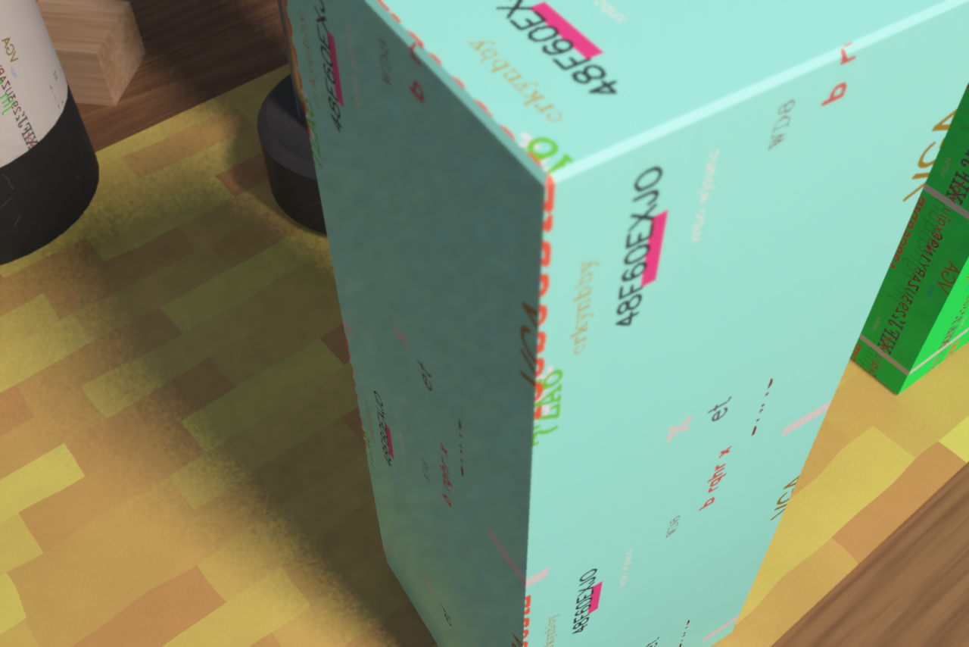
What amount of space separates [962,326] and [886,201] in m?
0.202

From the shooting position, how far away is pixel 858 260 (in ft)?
0.533

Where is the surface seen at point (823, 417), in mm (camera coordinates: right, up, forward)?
(67, -19, 204)

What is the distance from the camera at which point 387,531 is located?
0.909 ft

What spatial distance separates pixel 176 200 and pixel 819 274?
0.298 metres

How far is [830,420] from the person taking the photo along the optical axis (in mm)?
330

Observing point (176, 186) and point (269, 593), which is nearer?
point (269, 593)

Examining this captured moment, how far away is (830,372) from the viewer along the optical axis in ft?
0.620

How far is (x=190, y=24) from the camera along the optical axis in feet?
1.564

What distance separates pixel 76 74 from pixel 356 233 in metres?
0.304

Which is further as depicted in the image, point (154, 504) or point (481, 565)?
point (154, 504)

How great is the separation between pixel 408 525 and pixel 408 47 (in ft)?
0.490

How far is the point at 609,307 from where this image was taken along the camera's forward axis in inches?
5.11

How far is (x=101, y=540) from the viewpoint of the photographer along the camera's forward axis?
30.5 cm

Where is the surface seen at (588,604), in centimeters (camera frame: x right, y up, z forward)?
(2.1, -5.6, 20.3)

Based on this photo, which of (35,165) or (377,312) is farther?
(35,165)

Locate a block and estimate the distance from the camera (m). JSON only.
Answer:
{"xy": [95, 46], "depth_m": 0.421}

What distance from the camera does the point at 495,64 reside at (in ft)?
0.390
